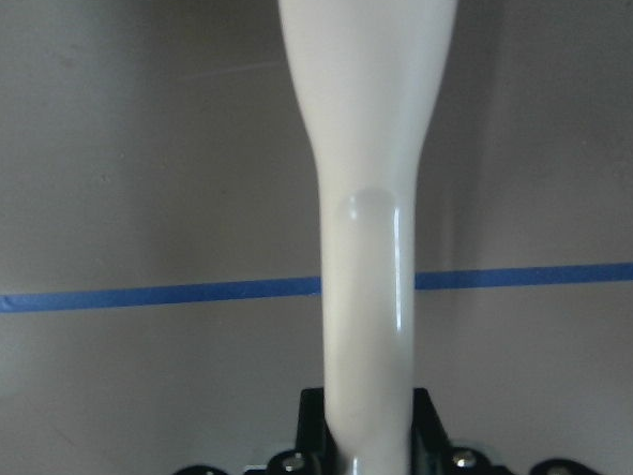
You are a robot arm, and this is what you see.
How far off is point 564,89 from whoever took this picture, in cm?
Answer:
18.7cm
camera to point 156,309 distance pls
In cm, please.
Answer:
24.4cm
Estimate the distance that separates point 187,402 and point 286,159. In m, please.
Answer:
0.158m
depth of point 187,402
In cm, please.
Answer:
28.1cm
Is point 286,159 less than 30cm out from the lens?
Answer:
yes
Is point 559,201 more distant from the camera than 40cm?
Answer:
no
